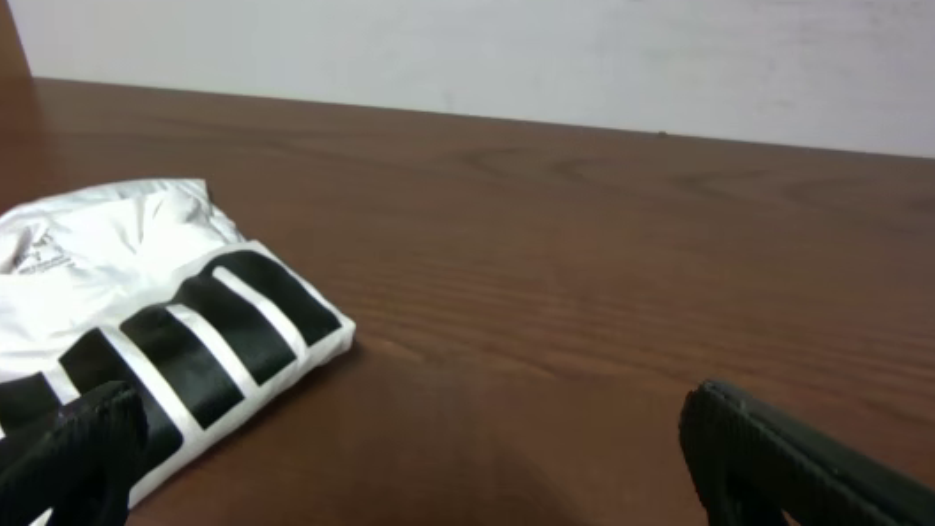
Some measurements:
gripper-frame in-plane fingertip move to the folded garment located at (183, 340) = left by 106 millimeters and down by 97 millimeters
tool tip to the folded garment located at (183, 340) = 199 millimeters
